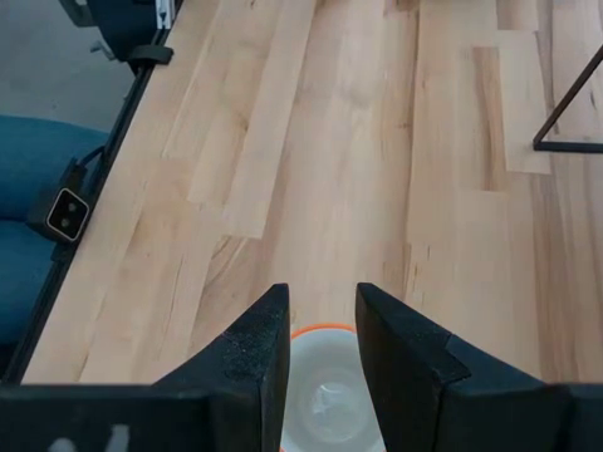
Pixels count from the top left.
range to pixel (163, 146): 46.9 cm
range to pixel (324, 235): 40.0 cm
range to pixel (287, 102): 48.2 cm
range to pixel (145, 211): 43.1 cm
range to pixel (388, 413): 8.2 cm
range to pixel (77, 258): 41.1 cm
